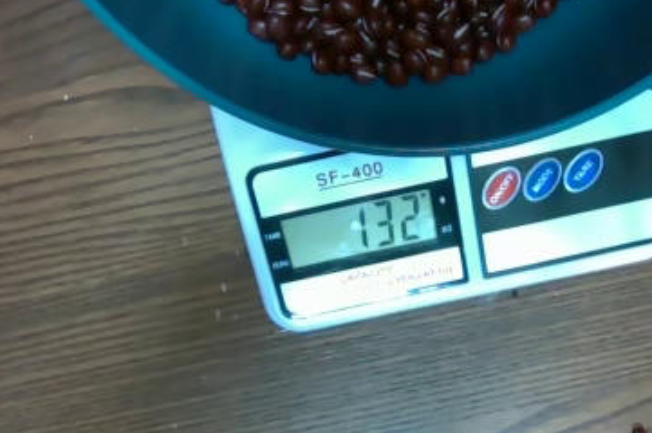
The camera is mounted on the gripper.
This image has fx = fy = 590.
Q: To bring the display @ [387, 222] to the blue bowl @ [651, 8], is the motion to the right or to the left in the image?
A: right
Q: Along the camera's depth axis, is the display farther or closer than the blue bowl @ [651, 8]?
A: farther
Q: Picture-wise, is the display up or down from the blue bowl @ [651, 8]?
A: down
